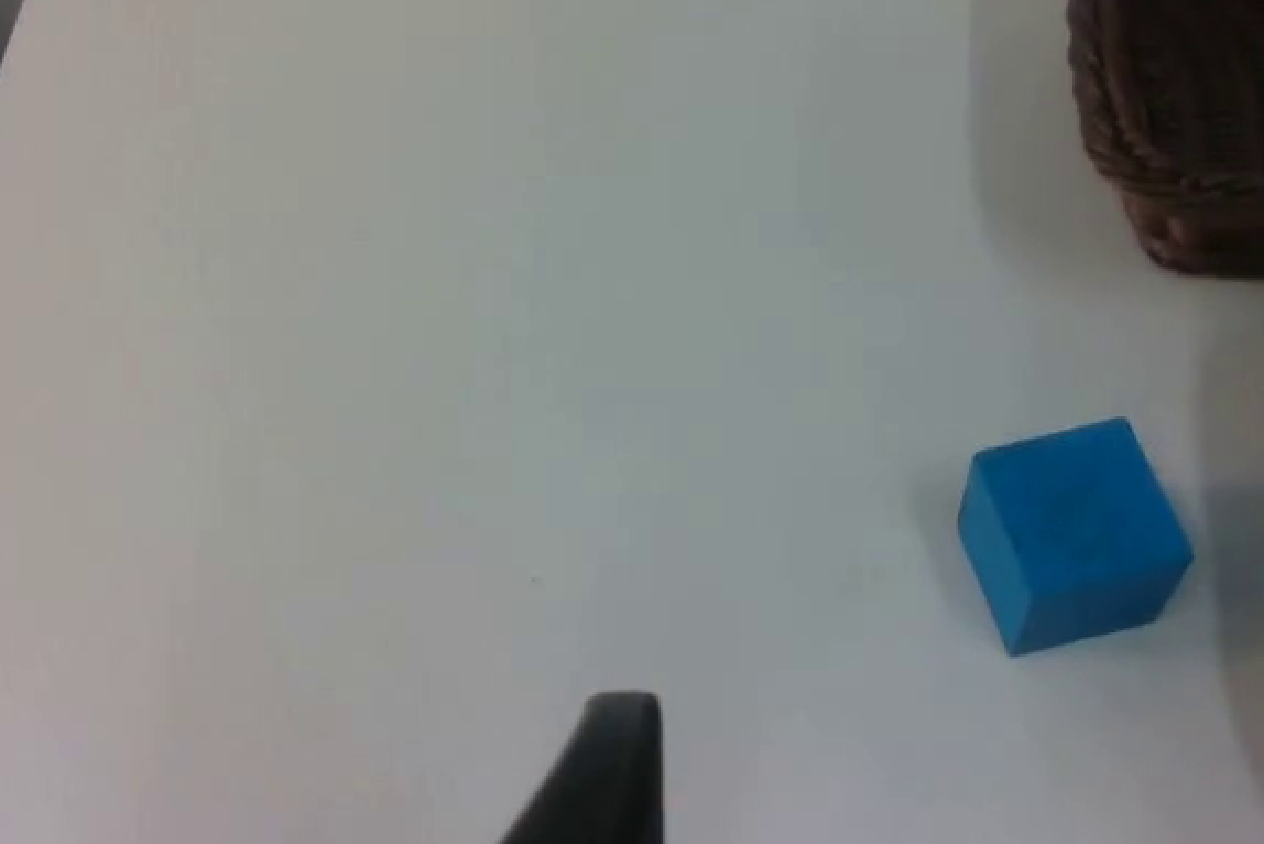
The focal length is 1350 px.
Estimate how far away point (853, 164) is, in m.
0.54
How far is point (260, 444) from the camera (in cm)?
48.0
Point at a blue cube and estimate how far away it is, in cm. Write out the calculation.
Position in the image: (1075, 534)
Opposite edges: (969, 560), (1174, 509)
Apparent size = √((1174 - 969)² + (560 - 509)²) = 211 px
True size ≈ 6.6 cm
Depth = focal length × true size / apparent size = 1350 × 6.6 / 211 = 42.2 cm
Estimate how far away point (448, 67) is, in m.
0.58
